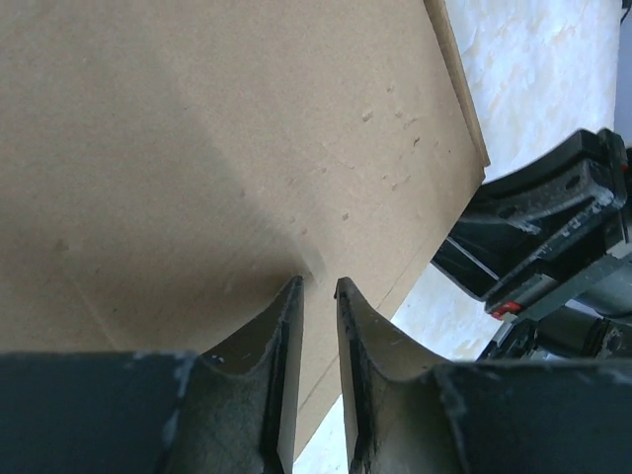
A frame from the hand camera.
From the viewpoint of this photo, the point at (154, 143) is 10.9cm away.
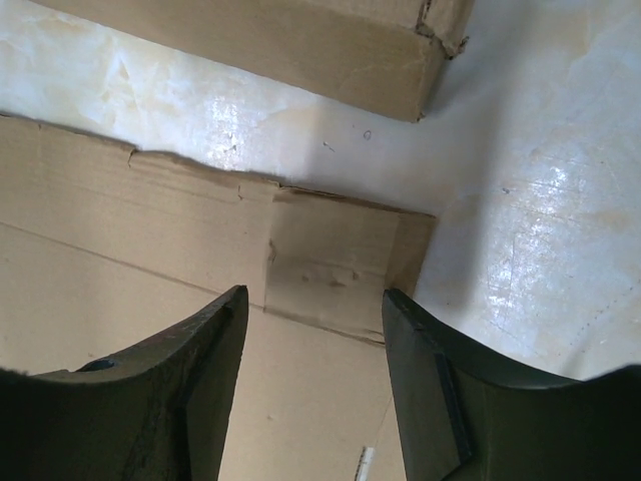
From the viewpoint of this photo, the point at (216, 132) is 15.0cm away.
